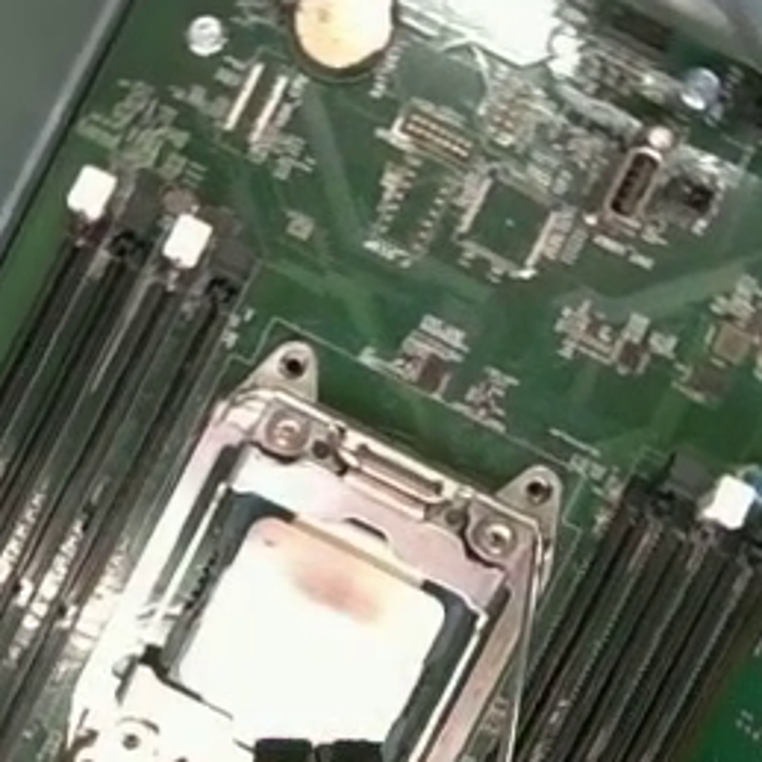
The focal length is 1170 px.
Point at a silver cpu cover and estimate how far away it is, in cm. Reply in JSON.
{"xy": [330, 592], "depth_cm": 23.0}
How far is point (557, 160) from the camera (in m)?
0.24
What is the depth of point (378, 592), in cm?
23.0
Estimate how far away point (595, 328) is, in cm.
23.8
